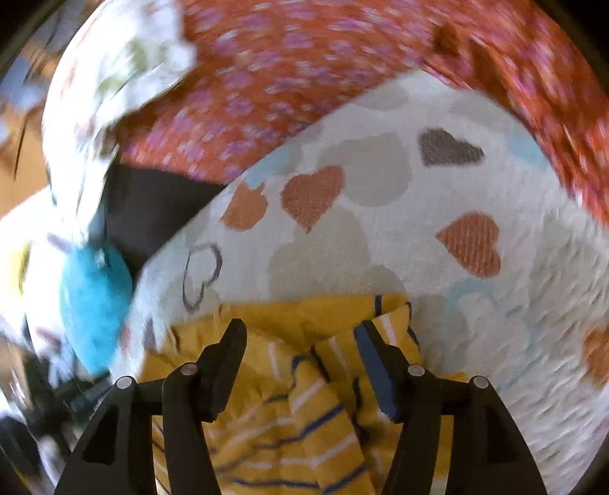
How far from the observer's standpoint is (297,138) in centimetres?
33.3

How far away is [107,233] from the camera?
44.0cm

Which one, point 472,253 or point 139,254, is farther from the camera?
point 139,254

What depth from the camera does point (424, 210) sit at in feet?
0.638

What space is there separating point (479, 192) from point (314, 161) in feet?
0.685

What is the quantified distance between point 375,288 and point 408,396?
5.39 inches

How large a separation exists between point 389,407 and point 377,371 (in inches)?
0.70

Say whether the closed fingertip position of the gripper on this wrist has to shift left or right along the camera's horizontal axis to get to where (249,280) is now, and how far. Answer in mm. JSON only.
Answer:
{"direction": "left", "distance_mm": 64}

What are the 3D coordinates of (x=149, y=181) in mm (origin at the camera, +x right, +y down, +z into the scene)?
(-287, -153, 359)

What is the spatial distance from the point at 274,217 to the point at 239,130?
169 mm

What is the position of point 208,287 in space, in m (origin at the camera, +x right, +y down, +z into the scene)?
(-0.134, 0.037, 0.322)

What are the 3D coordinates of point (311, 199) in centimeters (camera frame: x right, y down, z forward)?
(1.3, -7.5, 27.4)

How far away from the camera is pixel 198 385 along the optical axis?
0.070 meters

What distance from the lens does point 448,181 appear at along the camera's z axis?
7.44 inches

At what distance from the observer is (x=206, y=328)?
0.876 feet

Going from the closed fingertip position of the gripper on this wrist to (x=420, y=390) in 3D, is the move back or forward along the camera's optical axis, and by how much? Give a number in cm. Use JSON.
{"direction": "back", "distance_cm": 6.6}

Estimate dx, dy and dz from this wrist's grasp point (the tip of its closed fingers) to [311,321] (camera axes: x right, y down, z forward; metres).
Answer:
(0.008, 0.015, 0.070)

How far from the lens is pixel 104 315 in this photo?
409 millimetres

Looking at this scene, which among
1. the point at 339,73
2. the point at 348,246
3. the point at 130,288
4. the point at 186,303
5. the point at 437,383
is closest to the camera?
the point at 437,383

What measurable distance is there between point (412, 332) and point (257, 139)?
0.356 metres

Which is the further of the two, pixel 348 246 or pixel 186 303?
pixel 186 303

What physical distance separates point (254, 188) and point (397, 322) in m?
0.289

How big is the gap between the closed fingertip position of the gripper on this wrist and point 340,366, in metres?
0.056

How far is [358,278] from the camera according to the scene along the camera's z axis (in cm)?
20.9

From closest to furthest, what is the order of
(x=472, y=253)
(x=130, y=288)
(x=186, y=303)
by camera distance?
(x=472, y=253) → (x=186, y=303) → (x=130, y=288)

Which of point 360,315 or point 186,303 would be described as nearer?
point 360,315

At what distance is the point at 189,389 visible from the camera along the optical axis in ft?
0.212
